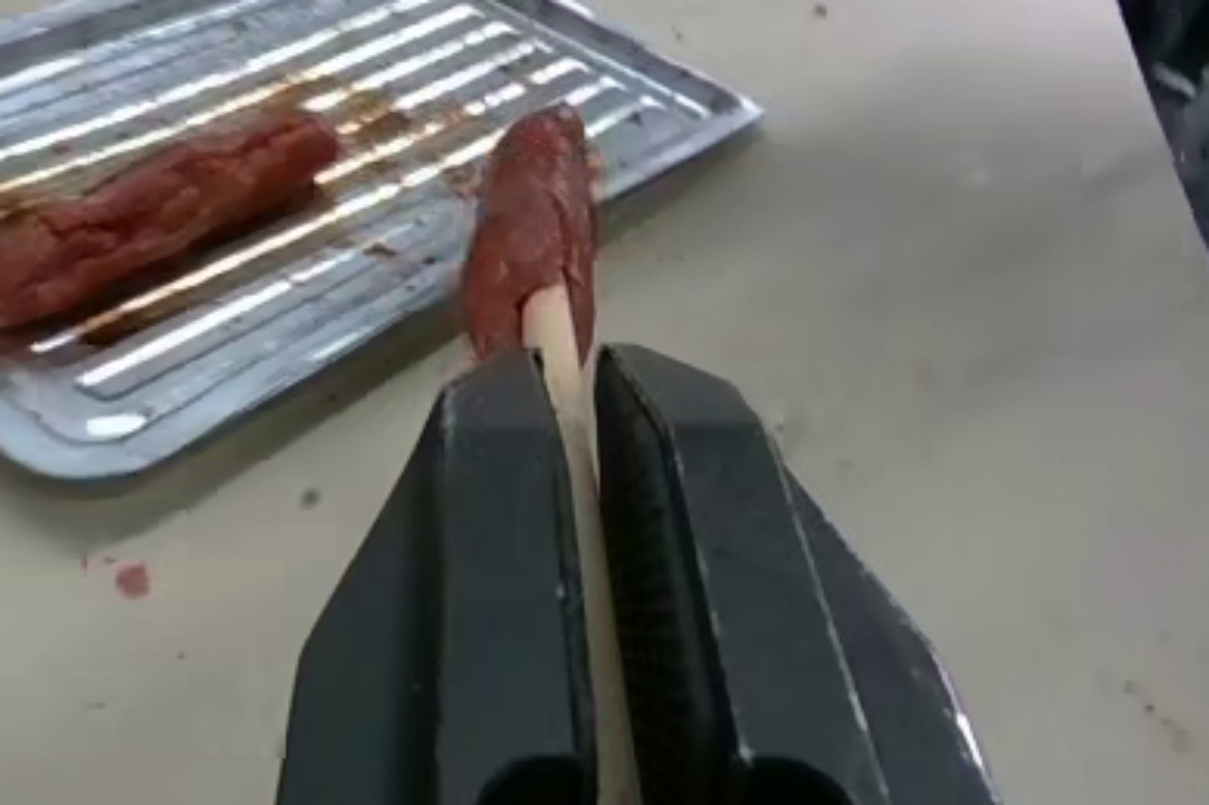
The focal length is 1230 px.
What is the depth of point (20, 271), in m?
0.21
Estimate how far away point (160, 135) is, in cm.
27.5
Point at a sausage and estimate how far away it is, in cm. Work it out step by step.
Position in the image: (526, 222)
Endpoints: (472, 229), (596, 234)
Apparent size = √((596 - 472)² + (234 - 229)²) = 124 px
Physical size ≈ 1.4 cm
Distance from the camera = focal length × physical size / apparent size = 1230 × 1.4 / 124 = 13.9 cm
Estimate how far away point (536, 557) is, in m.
0.07
